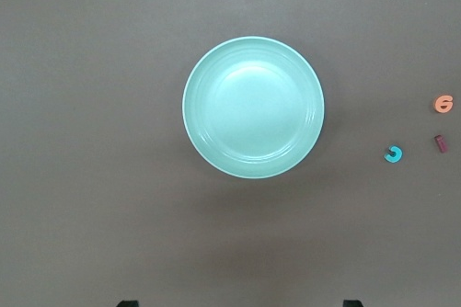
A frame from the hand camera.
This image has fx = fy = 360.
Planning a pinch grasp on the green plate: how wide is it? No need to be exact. 20 cm
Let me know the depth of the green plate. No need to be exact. 52 cm
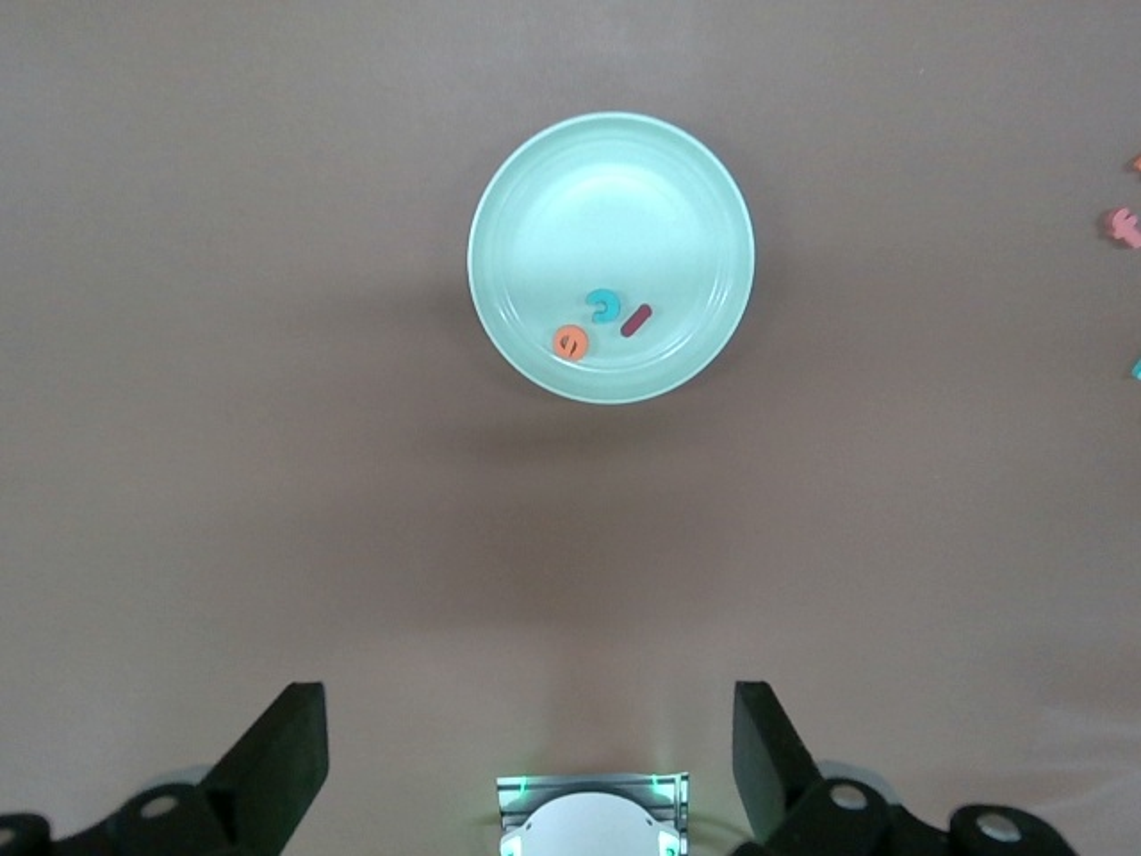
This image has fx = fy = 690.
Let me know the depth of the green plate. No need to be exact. 47 cm
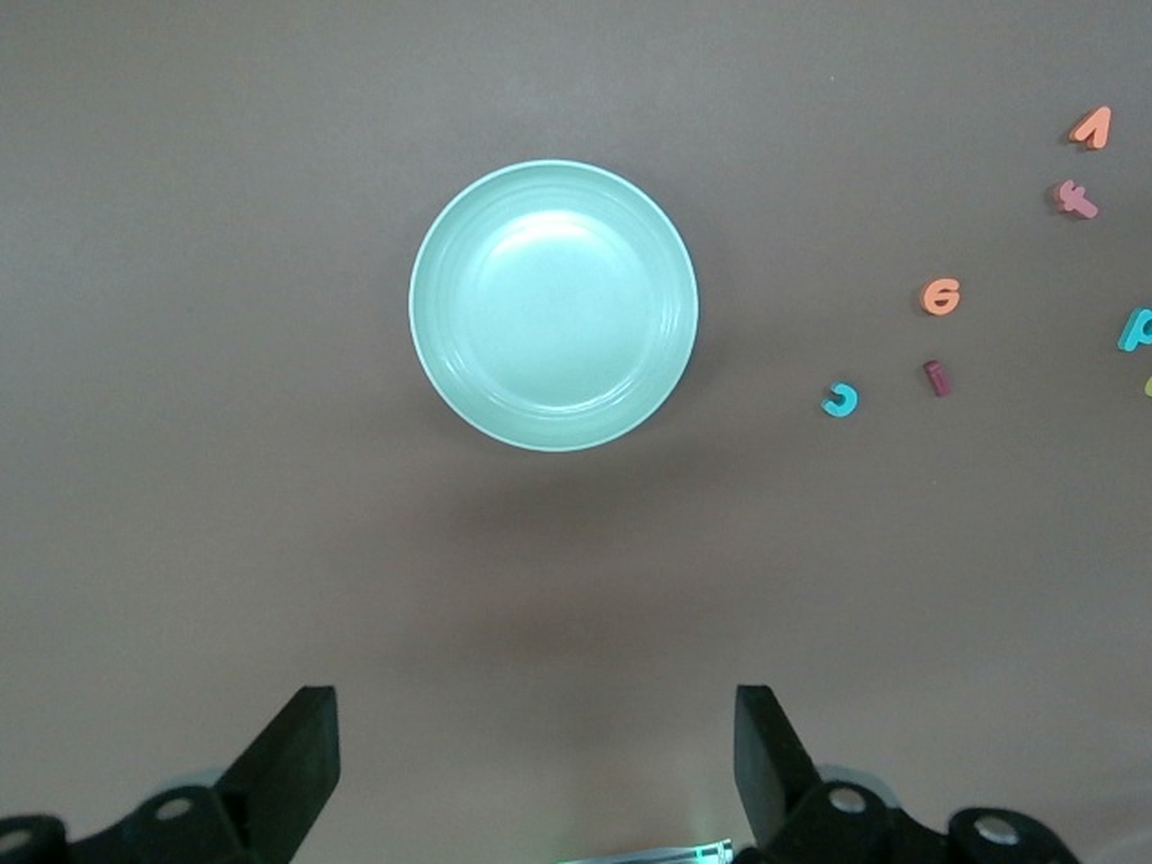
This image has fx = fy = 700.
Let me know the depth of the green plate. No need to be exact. 50 cm
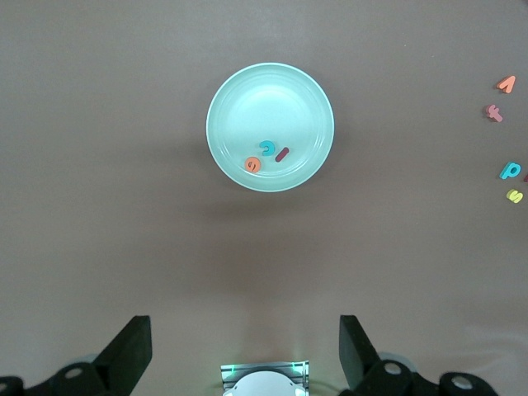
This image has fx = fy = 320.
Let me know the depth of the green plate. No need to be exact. 50 cm
